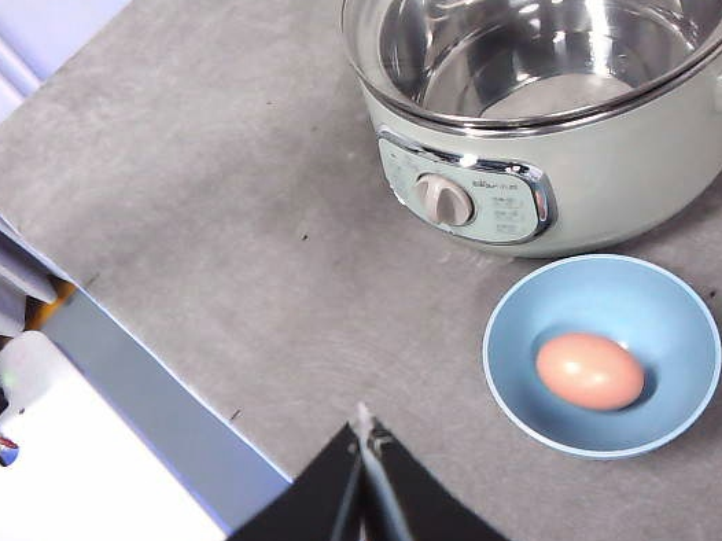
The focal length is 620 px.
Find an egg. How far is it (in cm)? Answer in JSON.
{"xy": [589, 370], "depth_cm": 34.9}
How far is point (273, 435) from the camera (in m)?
0.44
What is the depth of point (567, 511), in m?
0.35
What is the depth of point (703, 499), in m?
0.34
